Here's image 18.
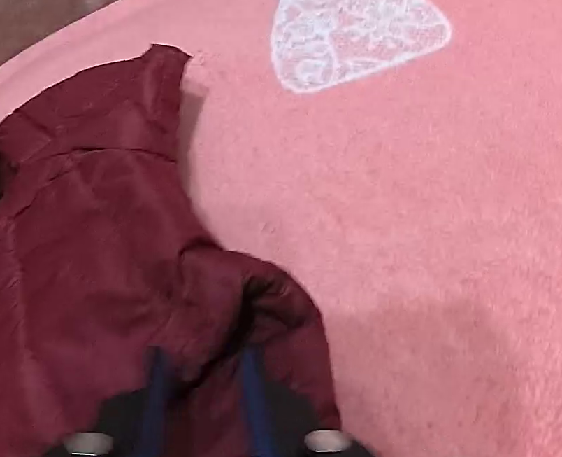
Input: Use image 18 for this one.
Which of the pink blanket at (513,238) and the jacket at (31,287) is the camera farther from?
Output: jacket
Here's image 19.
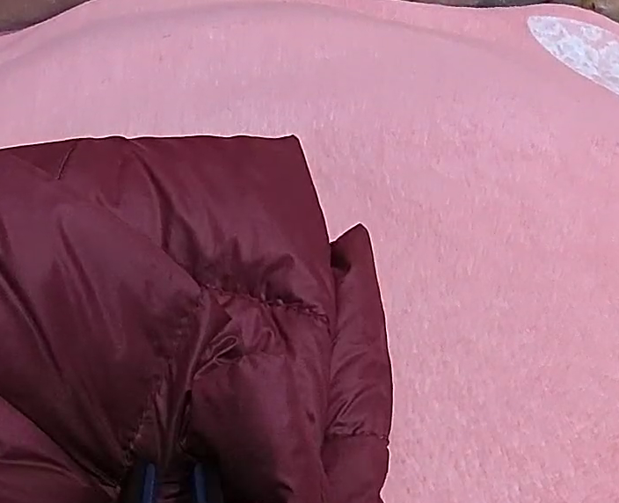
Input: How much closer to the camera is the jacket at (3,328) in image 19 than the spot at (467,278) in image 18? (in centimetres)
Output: 3.9
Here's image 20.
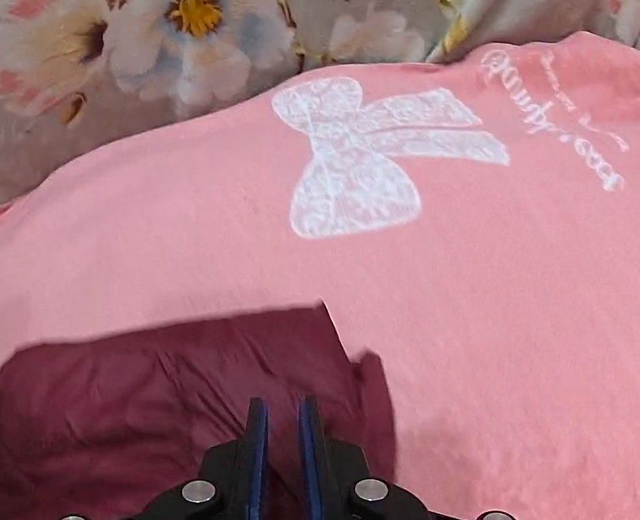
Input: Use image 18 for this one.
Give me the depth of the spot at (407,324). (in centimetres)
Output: 13.1
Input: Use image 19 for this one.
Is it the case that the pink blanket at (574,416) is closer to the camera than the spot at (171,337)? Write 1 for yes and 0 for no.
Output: 0
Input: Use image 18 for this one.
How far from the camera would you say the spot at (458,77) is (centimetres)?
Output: 18.9
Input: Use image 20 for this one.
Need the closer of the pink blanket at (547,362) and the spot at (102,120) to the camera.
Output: pink blanket at (547,362)
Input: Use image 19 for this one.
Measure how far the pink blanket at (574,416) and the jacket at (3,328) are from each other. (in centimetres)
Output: 15.5
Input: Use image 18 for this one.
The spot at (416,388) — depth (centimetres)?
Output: 11.7
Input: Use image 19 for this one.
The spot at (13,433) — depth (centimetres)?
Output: 9.4
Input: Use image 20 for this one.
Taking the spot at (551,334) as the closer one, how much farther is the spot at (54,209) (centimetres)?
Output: 21.1
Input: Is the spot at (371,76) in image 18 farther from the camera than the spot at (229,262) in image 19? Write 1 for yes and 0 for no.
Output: 1
